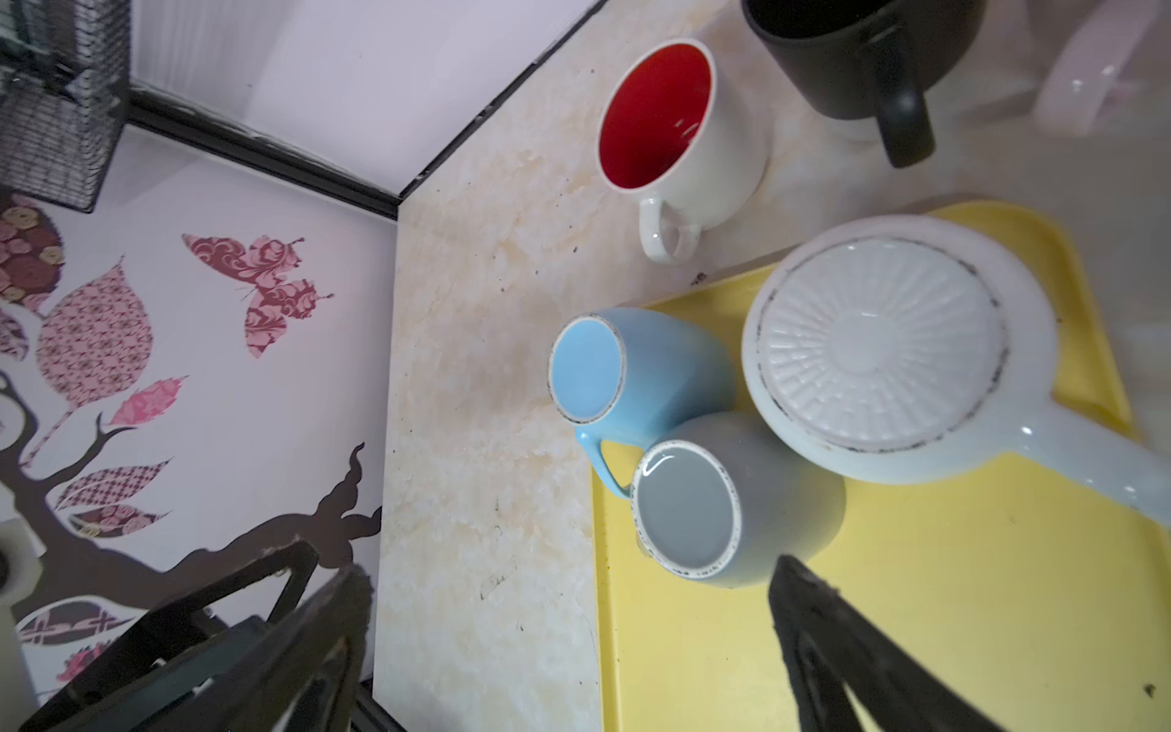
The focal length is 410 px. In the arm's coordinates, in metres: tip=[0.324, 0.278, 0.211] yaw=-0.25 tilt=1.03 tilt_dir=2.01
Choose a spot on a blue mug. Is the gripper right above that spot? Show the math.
Blue mug: pixel (640, 372)
Where the gripper would land: (744, 532)
Error right in the picture ≈ -0.045 m
Error up in the picture ≈ 0.066 m
Picture right, in the arm's axes = (cos(yaw), sin(yaw)) = (cos(-0.25), sin(-0.25)) = (0.969, -0.247)
Picture up, in the arm's axes = (-sin(yaw), cos(yaw)) = (0.247, 0.969)
Move = error right · picture right + error up · picture up = -0.045 · (0.969, -0.247) + 0.066 · (0.247, 0.969) = (-0.027, 0.075) m
Goal = tip + move = (0.324, 0.278) + (-0.027, 0.075) = (0.297, 0.353) m
Length of the move = √((-0.027)² + 0.075²) = 0.080 m
Lined up (within 0.02 m)? 0.080 ≥ 0.02, so no
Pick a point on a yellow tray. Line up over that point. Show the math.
Yellow tray: pixel (1010, 575)
Where the gripper would land: (744, 532)
Error right in the picture ≈ 0.067 m
Error up in the picture ≈ -0.020 m
Picture right, in the arm's axes = (cos(yaw), sin(yaw)) = (cos(-0.25), sin(-0.25)) = (0.969, -0.247)
Picture up, in the arm's axes = (-sin(yaw), cos(yaw)) = (0.247, 0.969)
Move = error right · picture right + error up · picture up = 0.067 · (0.969, -0.247) + (-0.020) · (0.247, 0.969) = (0.060, -0.036) m
Goal = tip + move = (0.324, 0.278) + (0.060, -0.036) = (0.384, 0.242) m
Length of the move = √(0.060² + (-0.036)²) = 0.070 m
Lined up already (within 0.02 m)? 0.070 ≥ 0.02, so no
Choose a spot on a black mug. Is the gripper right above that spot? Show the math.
Black mug: pixel (863, 54)
Where the gripper would land: (744, 532)
Error right in the picture ≈ 0.064 m
Error up in the picture ≈ 0.168 m
Picture right, in the arm's axes = (cos(yaw), sin(yaw)) = (cos(-0.25), sin(-0.25)) = (0.969, -0.247)
Picture up, in the arm's axes = (-sin(yaw), cos(yaw)) = (0.247, 0.969)
Move = error right · picture right + error up · picture up = 0.064 · (0.969, -0.247) + 0.168 · (0.247, 0.969) = (0.104, 0.147) m
Goal = tip + move = (0.324, 0.278) + (0.104, 0.147) = (0.428, 0.425) m
Length of the move = √(0.104² + 0.147²) = 0.180 m
Lined up (within 0.02 m)? 0.180 ≥ 0.02, so no
